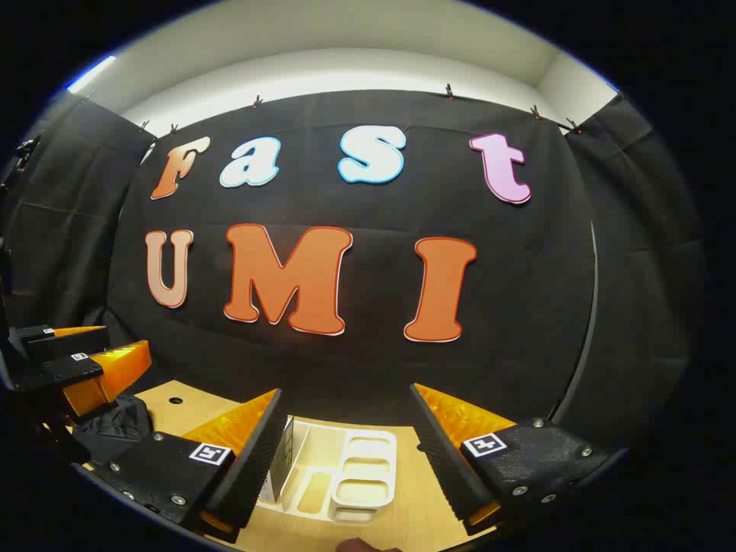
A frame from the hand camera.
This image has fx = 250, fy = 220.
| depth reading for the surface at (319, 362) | 63 cm |
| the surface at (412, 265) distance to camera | 59 cm |
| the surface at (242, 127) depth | 64 cm |
